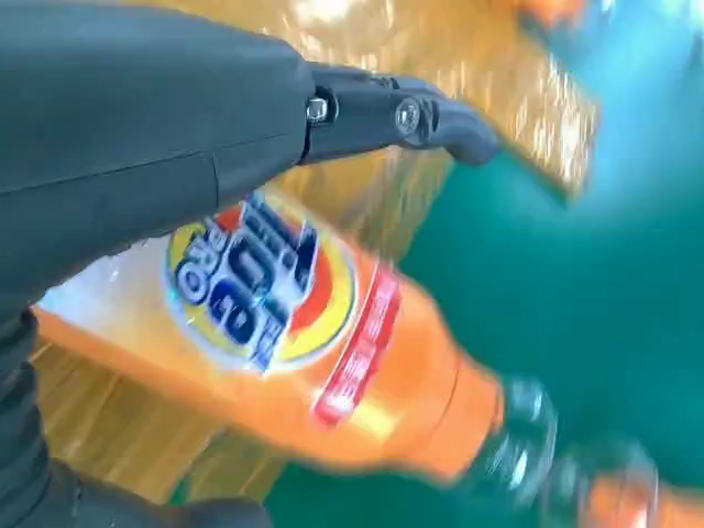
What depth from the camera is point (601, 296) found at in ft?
0.978

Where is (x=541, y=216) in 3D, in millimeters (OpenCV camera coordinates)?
(122, -31, 301)

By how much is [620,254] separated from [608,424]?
0.385 ft

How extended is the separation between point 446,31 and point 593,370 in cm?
22.8

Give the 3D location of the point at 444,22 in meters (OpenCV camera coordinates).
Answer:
(0.059, -0.153, 0.297)

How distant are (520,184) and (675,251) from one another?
0.143m

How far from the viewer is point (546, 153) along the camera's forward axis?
31.5cm

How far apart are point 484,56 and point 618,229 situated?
0.152m

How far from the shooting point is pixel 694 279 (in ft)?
1.112

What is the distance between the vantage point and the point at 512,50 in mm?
328

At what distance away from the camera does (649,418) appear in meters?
0.280

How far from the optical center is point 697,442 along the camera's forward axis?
0.287 m

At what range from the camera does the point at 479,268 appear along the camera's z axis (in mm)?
269

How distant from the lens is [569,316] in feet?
0.928

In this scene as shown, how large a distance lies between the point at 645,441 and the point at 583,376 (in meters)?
0.054

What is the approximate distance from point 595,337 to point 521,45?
0.210m

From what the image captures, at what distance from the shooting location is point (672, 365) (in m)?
0.301

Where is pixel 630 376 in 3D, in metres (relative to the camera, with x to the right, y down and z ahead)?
(0.172, 0.070, 0.285)
